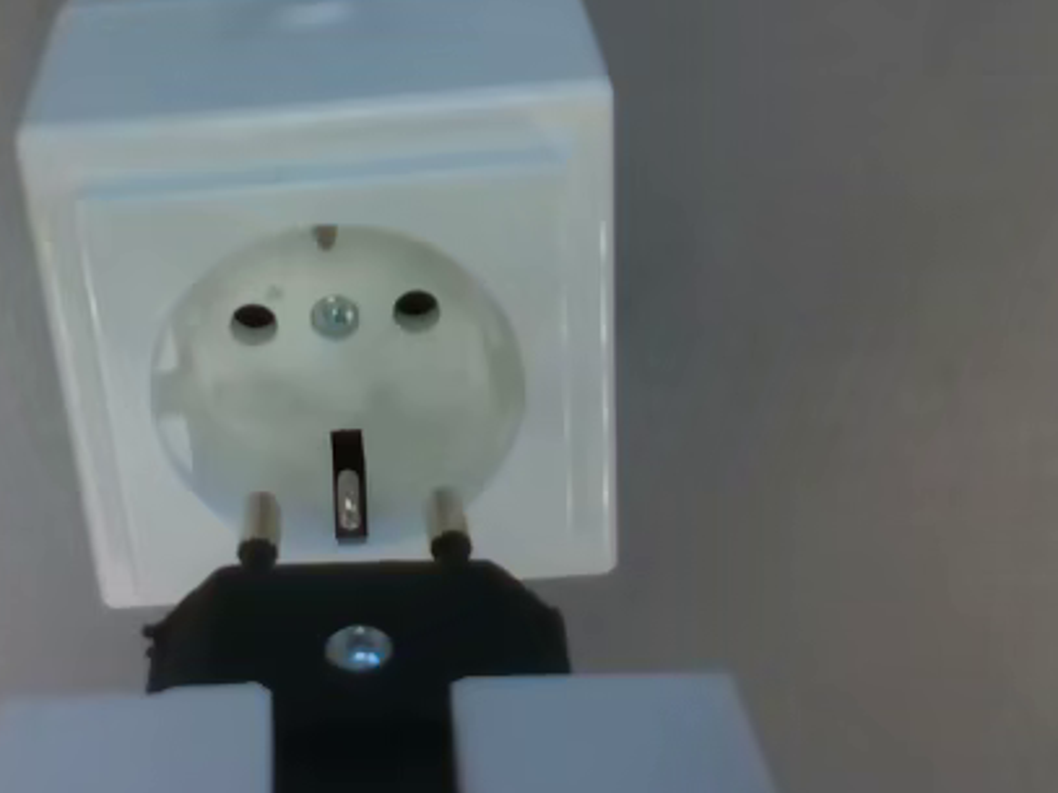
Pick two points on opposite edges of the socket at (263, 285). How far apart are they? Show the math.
Real span ≈ 5.8 cm
Edges: (48, 301), (608, 260)
Span in the image = √((608 - 48)² + (301 - 260)²) = 561 px
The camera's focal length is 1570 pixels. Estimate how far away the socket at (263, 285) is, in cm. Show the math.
Distance = focal length × real span / span in the image = 1570 × 5.8 / 561 = 16.2 cm
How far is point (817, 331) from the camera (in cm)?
22.2
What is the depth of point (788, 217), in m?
0.214
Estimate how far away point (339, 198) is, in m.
0.156
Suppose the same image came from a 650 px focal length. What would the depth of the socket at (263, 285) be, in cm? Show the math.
Distance = focal length × real span / span in the image = 650 × 5.8 / 561 = 6.7 cm
